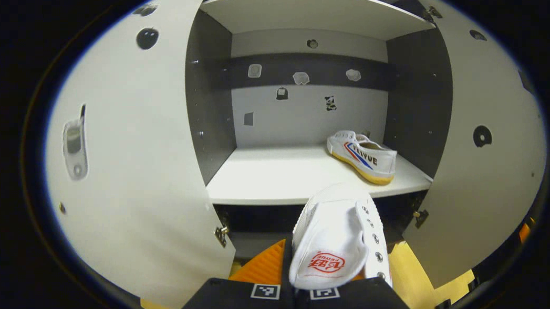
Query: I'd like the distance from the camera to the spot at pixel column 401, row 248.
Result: I'd estimate 36 cm.
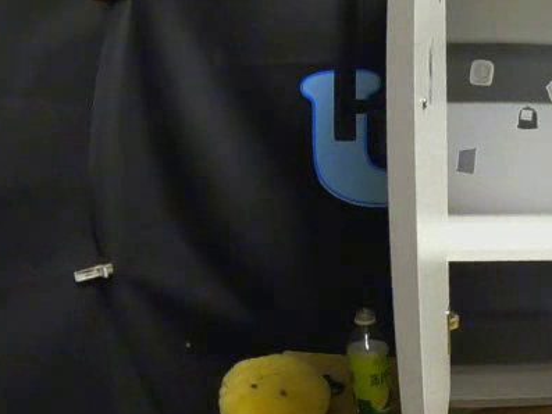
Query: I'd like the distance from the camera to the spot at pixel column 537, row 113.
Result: I'd estimate 62 cm.
